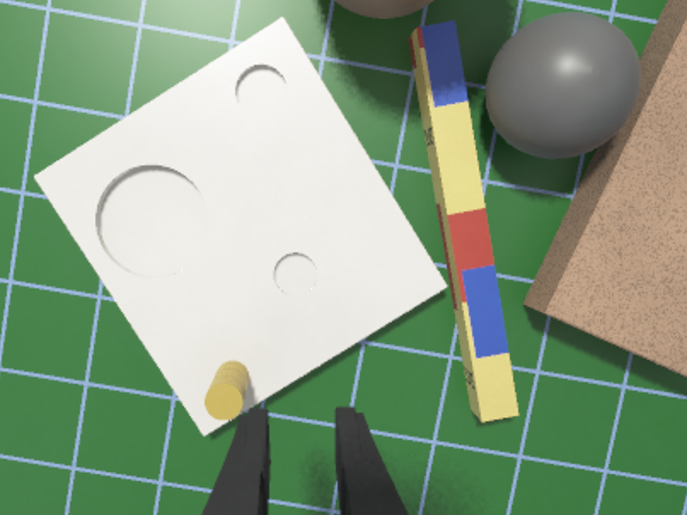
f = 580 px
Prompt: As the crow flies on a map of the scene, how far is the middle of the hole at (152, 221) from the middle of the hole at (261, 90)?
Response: 73 mm

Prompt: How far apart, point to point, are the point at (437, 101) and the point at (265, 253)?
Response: 98 mm

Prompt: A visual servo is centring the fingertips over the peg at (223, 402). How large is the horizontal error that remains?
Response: 35 mm

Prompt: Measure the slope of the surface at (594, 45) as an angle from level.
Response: 21°

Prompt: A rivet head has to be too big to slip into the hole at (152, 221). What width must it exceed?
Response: 49 mm

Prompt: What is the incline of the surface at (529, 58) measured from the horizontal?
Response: 49°

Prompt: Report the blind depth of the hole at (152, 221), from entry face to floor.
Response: 5 mm

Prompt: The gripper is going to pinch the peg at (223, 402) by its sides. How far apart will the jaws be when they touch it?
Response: 15 mm

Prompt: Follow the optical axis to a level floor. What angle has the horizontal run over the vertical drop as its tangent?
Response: 7°

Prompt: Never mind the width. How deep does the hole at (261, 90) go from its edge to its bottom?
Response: 4 mm

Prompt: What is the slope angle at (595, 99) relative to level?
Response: 21°

